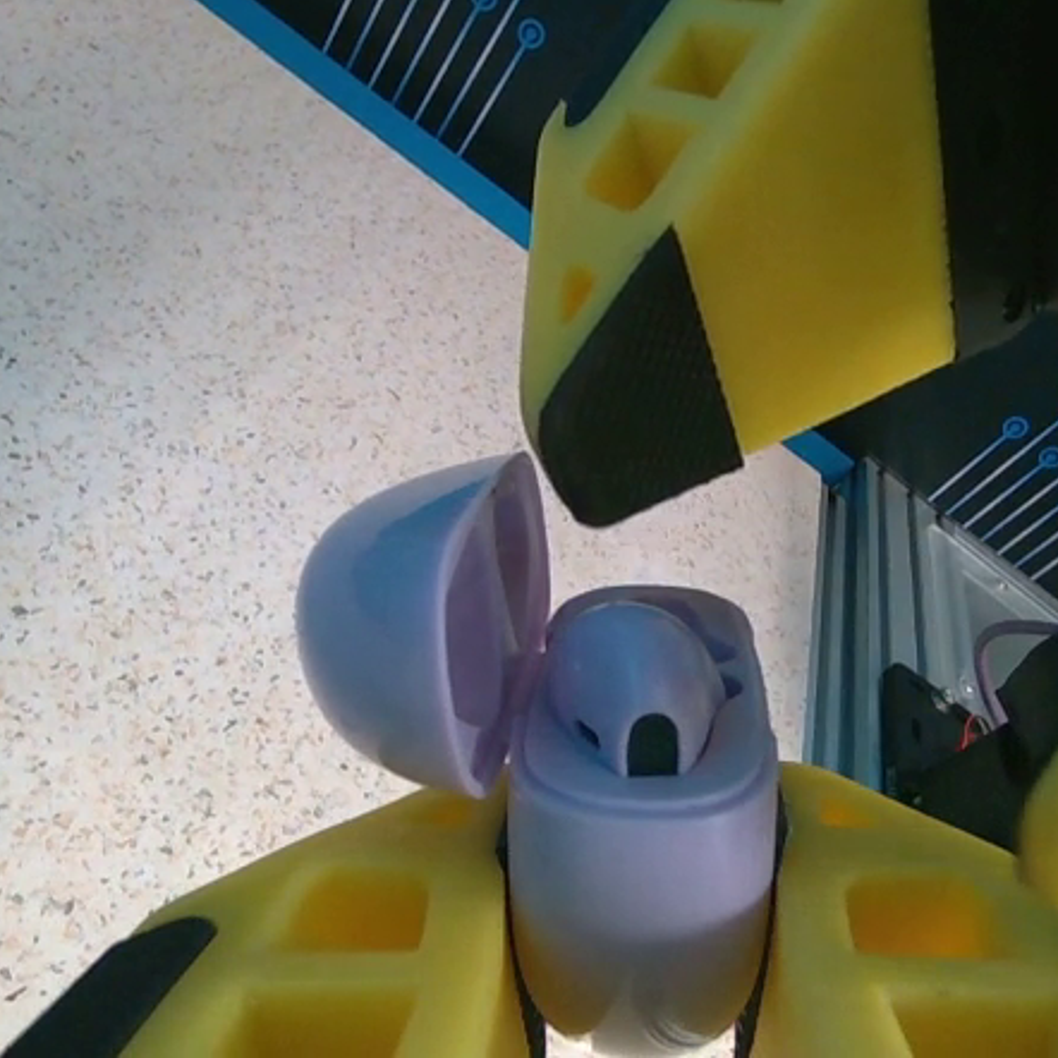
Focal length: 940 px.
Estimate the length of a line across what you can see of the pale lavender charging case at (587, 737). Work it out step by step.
Physical size ≈ 4.7 cm
Opposite edges: (403, 485), (756, 968)
Apparent size = √((756 − 403)² + (968 − 485)²) = 598 px
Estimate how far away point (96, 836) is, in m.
0.245
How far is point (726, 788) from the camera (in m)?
0.063
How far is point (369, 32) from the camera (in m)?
0.614
